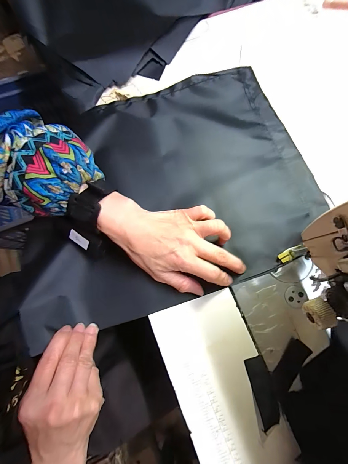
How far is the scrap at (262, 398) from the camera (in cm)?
26.2
